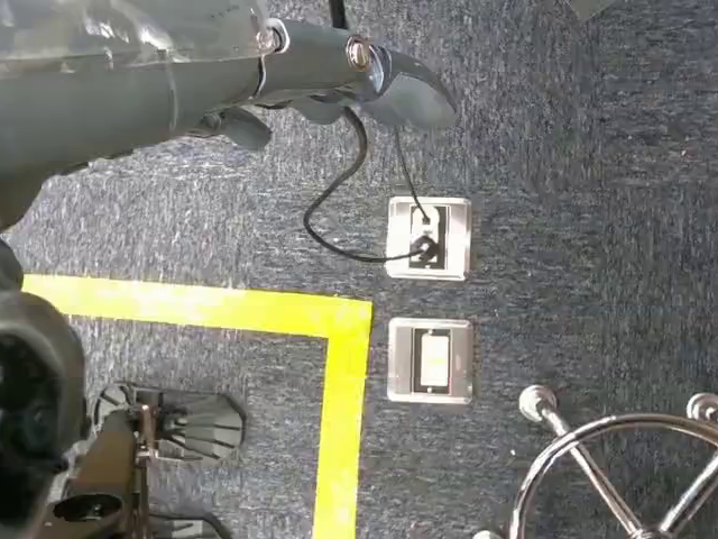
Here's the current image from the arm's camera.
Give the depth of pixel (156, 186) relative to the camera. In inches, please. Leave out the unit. 30.2
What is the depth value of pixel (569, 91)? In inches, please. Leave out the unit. 27.5
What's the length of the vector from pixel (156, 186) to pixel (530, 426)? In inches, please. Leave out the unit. 26.5
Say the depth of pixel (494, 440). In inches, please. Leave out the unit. 27.0
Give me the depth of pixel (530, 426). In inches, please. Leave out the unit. 26.8
